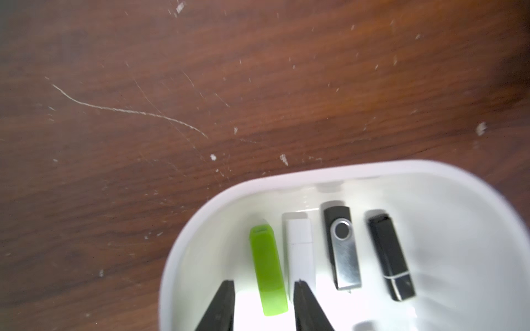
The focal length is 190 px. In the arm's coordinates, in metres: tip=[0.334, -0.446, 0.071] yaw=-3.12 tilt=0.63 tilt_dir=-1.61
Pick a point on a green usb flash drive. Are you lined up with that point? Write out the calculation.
Green usb flash drive: at (267, 268)
Going straight down, the gripper lands at: (263, 261)
Gap right in the image ≈ 0.003 m
Gap up in the image ≈ -0.004 m
Image right, in the arm's axes = (cos(yaw), sin(yaw)) = (cos(-3.12), sin(-3.12)) = (-1.000, -0.022)
Image up, in the arm's axes = (-sin(yaw), cos(yaw)) = (0.022, -1.000)
Move = gap right × image right + gap up × image up = 0.003 × (-1.000, -0.022) + (-0.004) × (0.022, -1.000) = (-0.003, 0.004) m
New position = tip + move = (0.334, -0.446) + (-0.003, 0.004) = (0.331, -0.442) m
Length of the move = √((-0.003)² + 0.004²) = 0.005 m
Lined up (within 0.02 m)? 0.005 < 0.02, so yes
